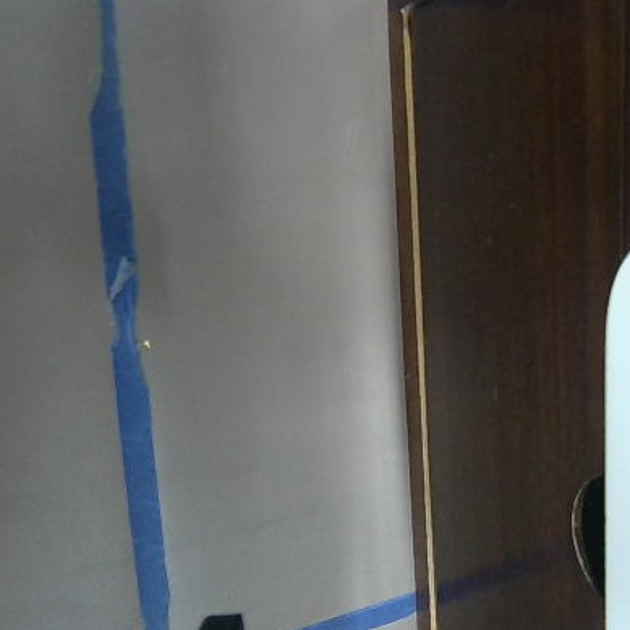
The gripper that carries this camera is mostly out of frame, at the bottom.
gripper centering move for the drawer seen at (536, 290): right: 2.4 cm, up: 7.0 cm
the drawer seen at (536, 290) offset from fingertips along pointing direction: 6.9 cm
